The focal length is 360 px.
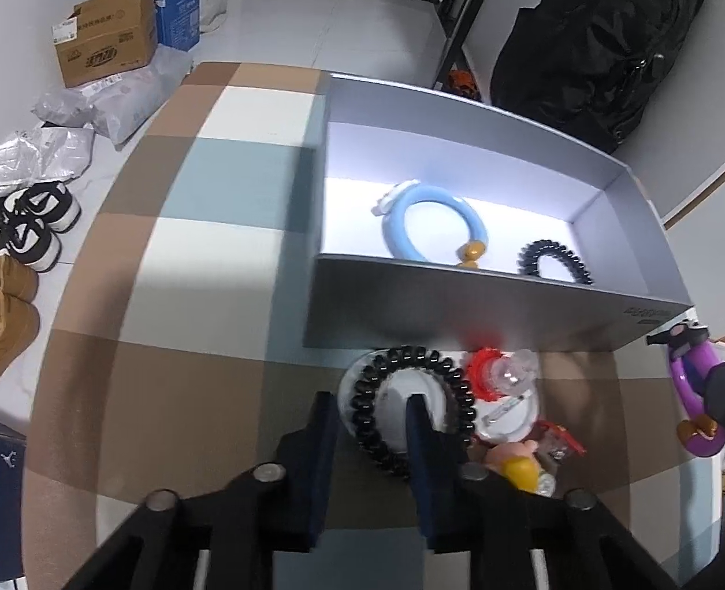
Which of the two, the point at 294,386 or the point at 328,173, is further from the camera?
the point at 328,173

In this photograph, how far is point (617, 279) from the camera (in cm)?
17.4

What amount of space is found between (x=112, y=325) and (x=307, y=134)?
150 mm

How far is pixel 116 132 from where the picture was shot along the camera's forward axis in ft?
2.11

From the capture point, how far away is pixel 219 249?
0.495 ft

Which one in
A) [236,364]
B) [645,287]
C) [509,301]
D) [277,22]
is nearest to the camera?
[509,301]

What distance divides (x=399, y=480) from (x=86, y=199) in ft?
2.81

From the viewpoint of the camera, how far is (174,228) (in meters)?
0.15

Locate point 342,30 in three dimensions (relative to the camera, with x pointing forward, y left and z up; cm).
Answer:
(119.1, 8.9, 111.2)

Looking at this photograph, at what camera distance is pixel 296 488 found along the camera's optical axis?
0.225ft

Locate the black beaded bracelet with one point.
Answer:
(408, 408)

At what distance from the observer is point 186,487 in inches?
4.08

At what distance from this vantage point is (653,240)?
0.15 meters

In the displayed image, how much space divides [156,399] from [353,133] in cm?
14.4

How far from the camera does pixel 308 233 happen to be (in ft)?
0.54

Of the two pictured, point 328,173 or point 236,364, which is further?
point 328,173

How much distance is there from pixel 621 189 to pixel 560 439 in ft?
0.50

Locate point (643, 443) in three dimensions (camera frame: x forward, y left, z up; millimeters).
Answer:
(149, -168, -85)
